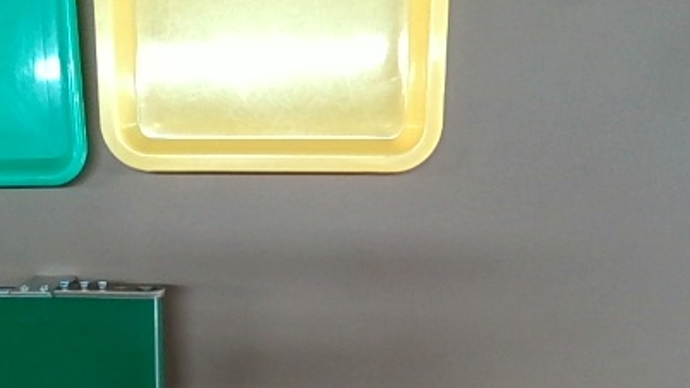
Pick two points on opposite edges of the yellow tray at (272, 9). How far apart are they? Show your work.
Actual size: about 26.2 cm
Opposite edges: (96, 24), (445, 24)
Apparent size = 445 - 96 = 349 px
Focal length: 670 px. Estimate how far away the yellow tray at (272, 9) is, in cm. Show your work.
Depth = focal length * actual size / apparent size = 670 * 26.2 / 349 = 50.3 cm
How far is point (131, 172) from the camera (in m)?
0.546
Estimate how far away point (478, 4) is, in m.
0.518
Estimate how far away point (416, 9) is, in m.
0.512
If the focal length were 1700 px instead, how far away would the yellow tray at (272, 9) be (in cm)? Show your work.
Depth = focal length * actual size / apparent size = 1700 * 26.2 / 349 = 127.6 cm
